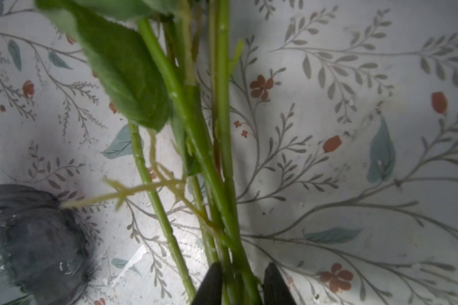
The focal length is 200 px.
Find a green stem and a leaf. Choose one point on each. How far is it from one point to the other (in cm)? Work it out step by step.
Green stem: at (175, 245), depth ≈ 12.7 cm
Leaf: at (334, 236), depth ≈ 10.7 cm
Offset in the image plane ≈ 9.4 cm
Depth offset = 12.7 - 10.7 = 2.0 cm
Distance = sqrt(offset in the image plane^2 + depth offset^2) = sqrt(9.4^2 + 2.0^2) = 9.6 cm
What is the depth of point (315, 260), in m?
0.110
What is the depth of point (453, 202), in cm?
9.5
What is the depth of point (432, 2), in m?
0.091
